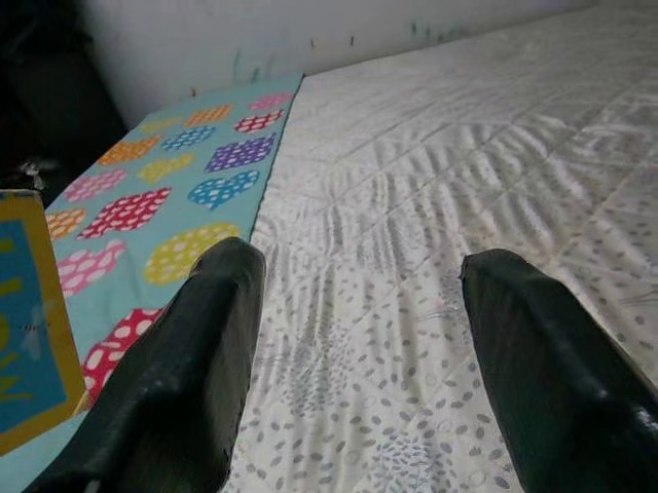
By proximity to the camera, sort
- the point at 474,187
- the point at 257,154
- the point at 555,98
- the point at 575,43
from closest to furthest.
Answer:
the point at 474,187, the point at 555,98, the point at 257,154, the point at 575,43

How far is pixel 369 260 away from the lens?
0.433m

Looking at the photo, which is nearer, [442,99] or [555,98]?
[555,98]

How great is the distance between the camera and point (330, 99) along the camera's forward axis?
0.979 meters

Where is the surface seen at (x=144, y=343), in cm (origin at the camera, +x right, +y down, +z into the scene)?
(-2.7, 1.5, 6.3)

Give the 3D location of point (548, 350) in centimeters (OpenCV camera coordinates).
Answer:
(3.4, 1.7, 6.5)

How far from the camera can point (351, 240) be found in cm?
47.2

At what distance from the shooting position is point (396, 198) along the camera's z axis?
0.524 metres

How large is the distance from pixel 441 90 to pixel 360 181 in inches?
14.64

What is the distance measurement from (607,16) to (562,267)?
0.961 m

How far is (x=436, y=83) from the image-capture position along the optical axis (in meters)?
0.882

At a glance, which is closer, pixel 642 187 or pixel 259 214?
pixel 642 187

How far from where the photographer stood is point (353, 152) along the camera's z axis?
685 millimetres

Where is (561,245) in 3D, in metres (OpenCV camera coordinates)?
(0.213, 0.002, 0.382)

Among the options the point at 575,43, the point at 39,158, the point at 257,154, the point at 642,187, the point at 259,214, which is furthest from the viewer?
the point at 39,158

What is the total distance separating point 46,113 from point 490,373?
1252 mm

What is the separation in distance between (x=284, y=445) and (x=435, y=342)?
5.27 inches

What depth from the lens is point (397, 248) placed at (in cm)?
43.9

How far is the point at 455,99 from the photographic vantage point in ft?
2.541

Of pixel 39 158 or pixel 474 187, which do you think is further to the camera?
pixel 39 158

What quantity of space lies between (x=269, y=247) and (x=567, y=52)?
76.5cm

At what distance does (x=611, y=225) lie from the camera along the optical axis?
1.274 feet

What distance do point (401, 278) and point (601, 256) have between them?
0.171 meters
